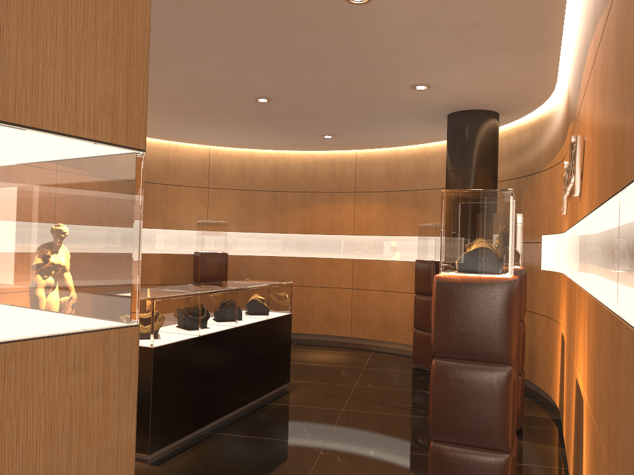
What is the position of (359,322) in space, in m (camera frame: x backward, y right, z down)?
(-9.36, 0.72, 1.45)

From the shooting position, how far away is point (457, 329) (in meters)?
3.15

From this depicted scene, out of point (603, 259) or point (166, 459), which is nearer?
point (603, 259)

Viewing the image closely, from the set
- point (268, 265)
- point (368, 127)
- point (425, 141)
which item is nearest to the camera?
point (368, 127)

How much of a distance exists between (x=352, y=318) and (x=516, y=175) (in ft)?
12.4

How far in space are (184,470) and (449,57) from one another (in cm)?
394

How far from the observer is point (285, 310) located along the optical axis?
20.5 feet

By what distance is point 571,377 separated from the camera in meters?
3.79

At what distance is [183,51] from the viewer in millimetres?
4795

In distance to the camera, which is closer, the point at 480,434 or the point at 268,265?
the point at 480,434

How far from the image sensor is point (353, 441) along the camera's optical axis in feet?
15.3

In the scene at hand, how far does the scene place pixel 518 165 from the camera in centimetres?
703

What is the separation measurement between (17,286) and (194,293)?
3.60m

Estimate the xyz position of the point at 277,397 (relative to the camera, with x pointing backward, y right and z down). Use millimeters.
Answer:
(-5905, -430, 1728)

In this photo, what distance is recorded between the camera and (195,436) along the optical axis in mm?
4659

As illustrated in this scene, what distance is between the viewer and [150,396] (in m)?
4.09

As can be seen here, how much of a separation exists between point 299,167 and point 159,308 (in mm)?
5900

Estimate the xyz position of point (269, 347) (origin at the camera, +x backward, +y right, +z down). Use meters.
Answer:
(-5.89, -0.51, 1.18)

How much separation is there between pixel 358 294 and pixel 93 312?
8339mm

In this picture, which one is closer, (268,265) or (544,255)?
(544,255)

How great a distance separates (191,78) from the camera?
5563 millimetres

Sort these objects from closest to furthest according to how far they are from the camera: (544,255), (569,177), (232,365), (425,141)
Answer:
(569,177), (232,365), (544,255), (425,141)

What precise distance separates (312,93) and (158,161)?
13.2ft
